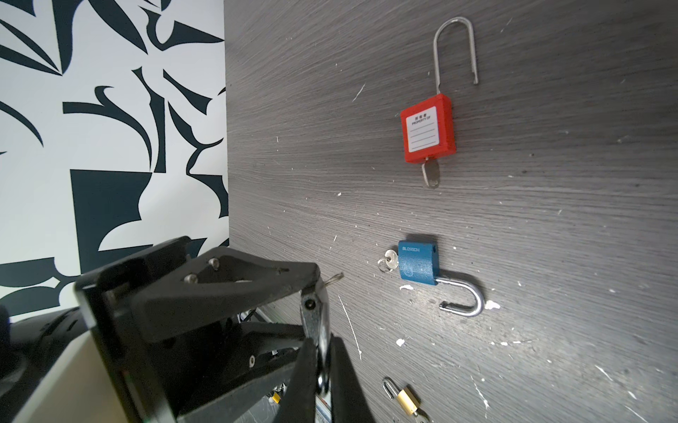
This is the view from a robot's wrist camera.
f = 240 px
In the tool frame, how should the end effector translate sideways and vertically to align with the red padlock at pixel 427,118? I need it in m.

You'd move 0.092 meters right and 0.065 meters up.

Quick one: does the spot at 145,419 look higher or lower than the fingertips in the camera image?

The spot at 145,419 is lower in the camera image.

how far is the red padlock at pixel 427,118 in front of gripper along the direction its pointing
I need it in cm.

15.5 centimeters or so.

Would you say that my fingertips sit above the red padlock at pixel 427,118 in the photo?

No.

